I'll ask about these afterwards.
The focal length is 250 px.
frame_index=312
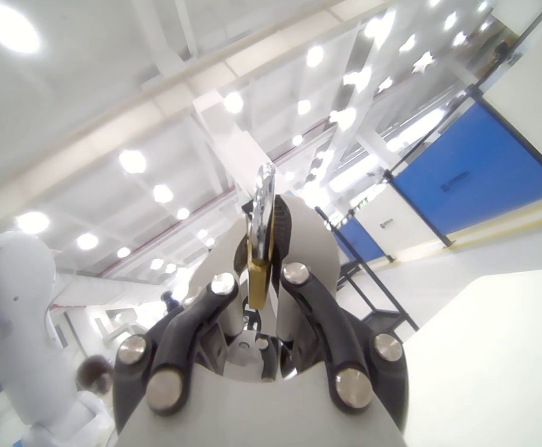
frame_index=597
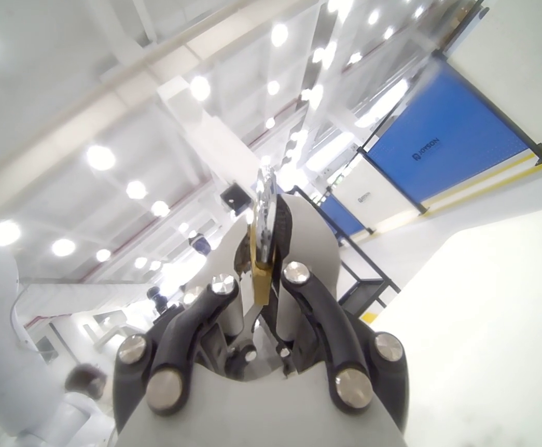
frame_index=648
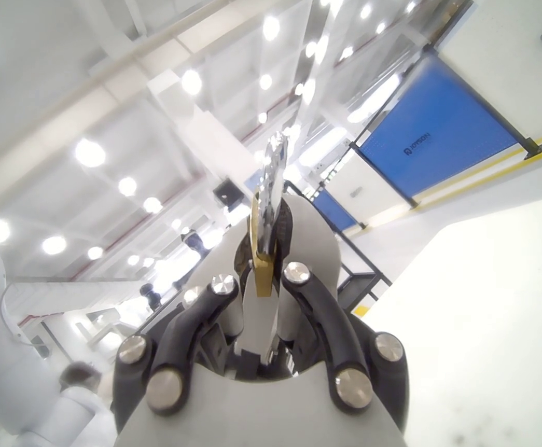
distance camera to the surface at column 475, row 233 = 0.50 meters
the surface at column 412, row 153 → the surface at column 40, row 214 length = 4.69 meters
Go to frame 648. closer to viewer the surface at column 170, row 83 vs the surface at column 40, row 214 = The surface at column 170, row 83
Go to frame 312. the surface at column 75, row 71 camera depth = 2.32 meters
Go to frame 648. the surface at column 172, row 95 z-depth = 2.54 meters
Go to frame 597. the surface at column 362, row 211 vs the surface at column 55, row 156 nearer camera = The surface at column 55, row 156
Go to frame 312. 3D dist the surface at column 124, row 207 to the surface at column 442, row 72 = 6.70 meters
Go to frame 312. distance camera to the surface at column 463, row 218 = 2.64 meters
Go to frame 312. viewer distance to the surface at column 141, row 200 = 3.97 meters
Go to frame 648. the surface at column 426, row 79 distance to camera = 2.06 meters
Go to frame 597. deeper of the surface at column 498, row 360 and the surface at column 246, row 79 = The surface at column 246, row 79
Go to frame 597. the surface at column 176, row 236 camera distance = 5.97 meters
